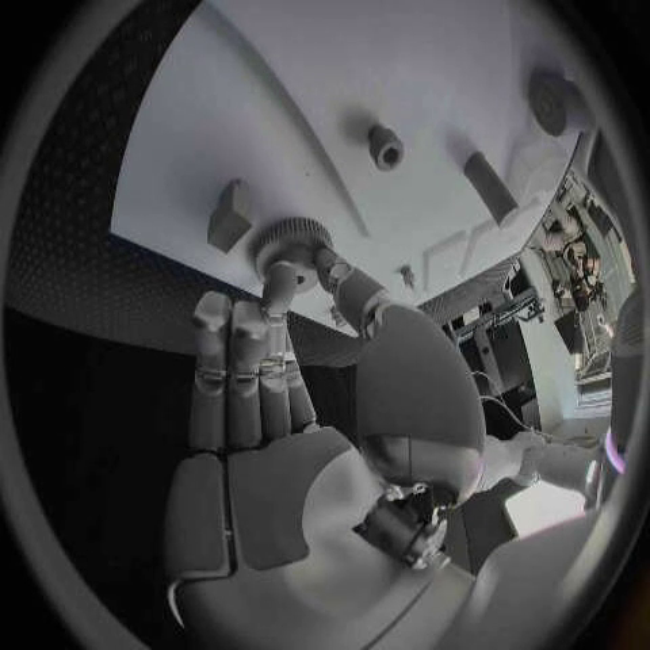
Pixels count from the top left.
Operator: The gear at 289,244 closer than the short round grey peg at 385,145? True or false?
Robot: false
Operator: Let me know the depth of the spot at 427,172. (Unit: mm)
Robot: 80
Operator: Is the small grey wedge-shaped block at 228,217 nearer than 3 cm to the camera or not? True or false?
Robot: false
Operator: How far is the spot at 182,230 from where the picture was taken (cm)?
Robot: 8.6
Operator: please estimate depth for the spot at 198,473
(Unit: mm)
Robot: 56
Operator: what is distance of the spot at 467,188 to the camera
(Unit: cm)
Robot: 9.8
